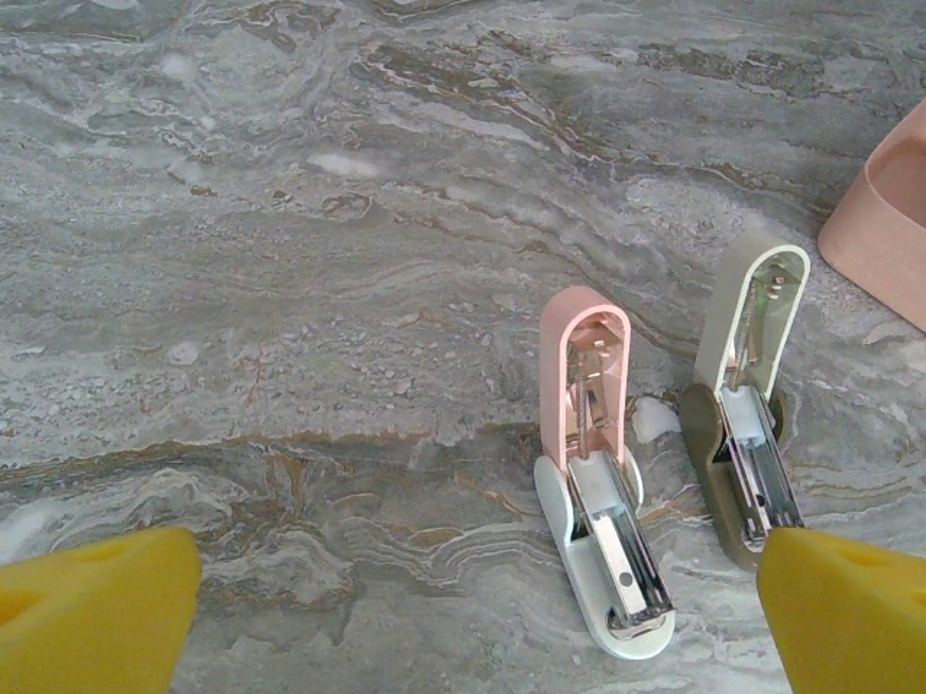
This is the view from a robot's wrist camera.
Q1. Is the pink-and-white stapler seen at x=593, y=485 further left than the gripper is?
A1. No

Q2. How far must I translate sideways so my jaws align with the olive-and-cream stapler seen at x=745, y=420?
A2. Right by 9.4 cm

Q3. How far does the hand need to go straight ahead to be even with the olive-and-cream stapler seen at x=745, y=420?
A3. 10.0 cm

Q4. how much further does the gripper need to advance to be level with the pink-and-white stapler seen at x=593, y=485
A4. 7.6 cm

